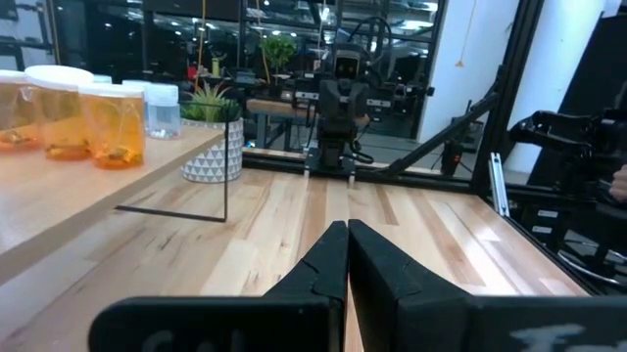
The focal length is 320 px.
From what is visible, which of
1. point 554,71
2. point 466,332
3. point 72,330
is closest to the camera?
point 466,332

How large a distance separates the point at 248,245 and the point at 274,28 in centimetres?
282.7

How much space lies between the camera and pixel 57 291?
324mm

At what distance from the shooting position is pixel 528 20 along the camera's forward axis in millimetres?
630

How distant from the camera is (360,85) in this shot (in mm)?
550

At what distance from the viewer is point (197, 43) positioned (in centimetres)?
327.2

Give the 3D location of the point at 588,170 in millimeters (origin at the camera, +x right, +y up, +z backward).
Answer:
(617, 21, -712)

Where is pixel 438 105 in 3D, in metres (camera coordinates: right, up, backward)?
(1.482, 0.909, -3.843)

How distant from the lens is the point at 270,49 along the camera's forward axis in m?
2.305

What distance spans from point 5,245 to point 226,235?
1.037ft

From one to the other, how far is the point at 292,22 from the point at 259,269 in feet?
9.361

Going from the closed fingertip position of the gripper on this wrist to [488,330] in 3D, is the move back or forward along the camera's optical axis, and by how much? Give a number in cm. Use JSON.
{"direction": "back", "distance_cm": 7.4}

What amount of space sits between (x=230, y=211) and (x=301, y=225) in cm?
12.3

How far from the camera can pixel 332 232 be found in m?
0.094

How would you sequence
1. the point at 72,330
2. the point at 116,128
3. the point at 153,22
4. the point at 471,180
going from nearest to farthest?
1. the point at 116,128
2. the point at 72,330
3. the point at 471,180
4. the point at 153,22

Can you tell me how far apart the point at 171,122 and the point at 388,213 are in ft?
1.330

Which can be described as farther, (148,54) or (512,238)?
(148,54)

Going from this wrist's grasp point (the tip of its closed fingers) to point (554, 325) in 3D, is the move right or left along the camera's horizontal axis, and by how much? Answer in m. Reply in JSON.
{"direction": "right", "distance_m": 0.017}

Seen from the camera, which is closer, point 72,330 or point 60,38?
point 72,330

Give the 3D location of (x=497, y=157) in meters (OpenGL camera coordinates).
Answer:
(0.408, 0.049, -0.712)

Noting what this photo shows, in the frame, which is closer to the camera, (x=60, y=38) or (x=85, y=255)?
(x=85, y=255)

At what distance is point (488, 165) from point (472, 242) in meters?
0.281

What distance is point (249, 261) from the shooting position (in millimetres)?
410

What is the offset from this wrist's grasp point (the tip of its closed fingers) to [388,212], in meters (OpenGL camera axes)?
(0.128, -0.044, -0.499)

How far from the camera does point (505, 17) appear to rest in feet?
11.537

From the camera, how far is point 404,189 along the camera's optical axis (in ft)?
2.429

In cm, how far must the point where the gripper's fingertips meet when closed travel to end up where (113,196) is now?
19.3
